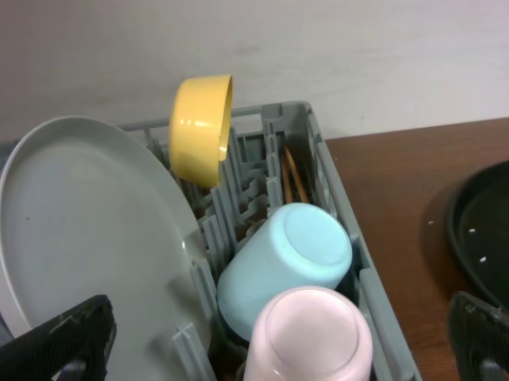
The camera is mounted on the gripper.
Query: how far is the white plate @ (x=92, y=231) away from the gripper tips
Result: ~6.8 inches
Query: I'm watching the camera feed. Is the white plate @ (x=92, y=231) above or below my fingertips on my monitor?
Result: above
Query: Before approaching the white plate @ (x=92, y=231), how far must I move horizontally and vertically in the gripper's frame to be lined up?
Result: left: 4.8 inches, down: 1.9 inches
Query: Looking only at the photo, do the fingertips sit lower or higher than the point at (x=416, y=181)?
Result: lower
